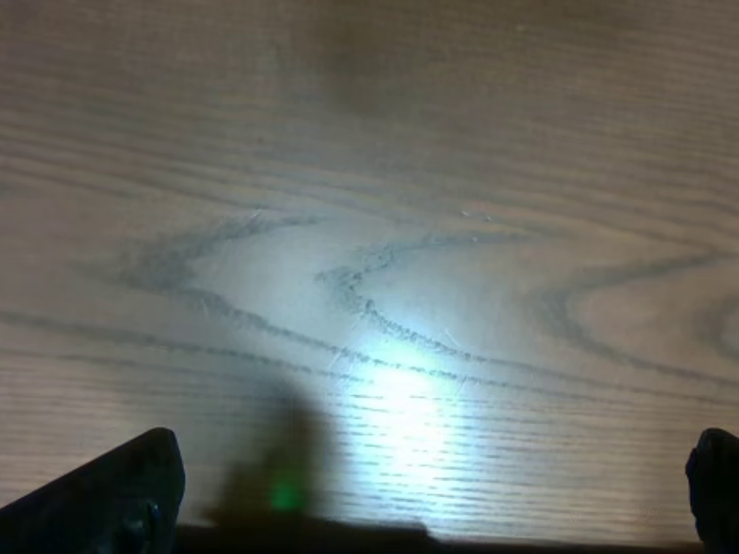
Can you tell how far the point at (239, 322) is from the camera? Use inches. Leave out the unit.
11.2
How far away from the viewer does the point at (187, 265) sit? Use inches. Leave out the unit.
10.9
Let me know the depth of the point at (515, 536). Use inches. Leave out the unit.
12.9
